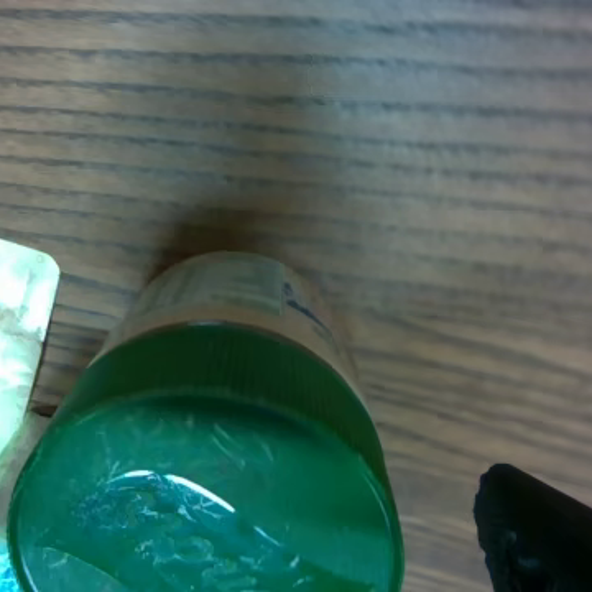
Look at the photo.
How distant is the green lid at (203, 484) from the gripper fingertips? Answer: The green lid at (203, 484) is 1.7 cm away.
